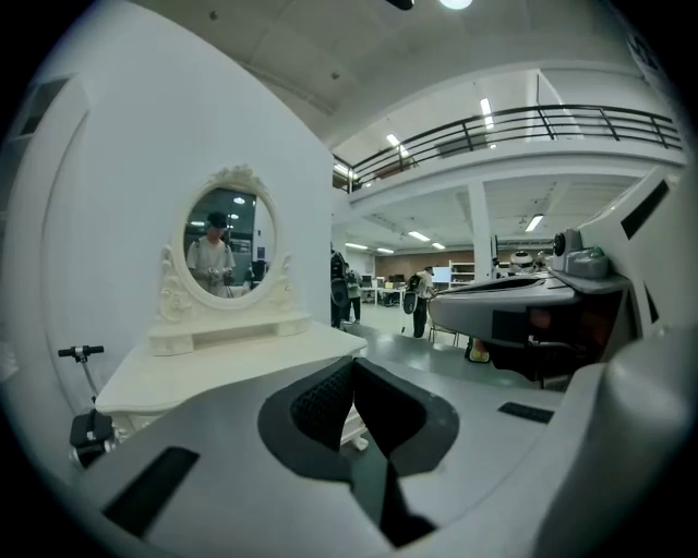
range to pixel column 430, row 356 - 1.9 m
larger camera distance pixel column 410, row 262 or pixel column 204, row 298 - pixel column 410, row 262
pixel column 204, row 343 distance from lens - 0.5 m
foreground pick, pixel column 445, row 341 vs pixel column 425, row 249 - pixel column 445, row 341
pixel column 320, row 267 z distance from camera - 1.1 m
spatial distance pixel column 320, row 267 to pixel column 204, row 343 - 0.8 m
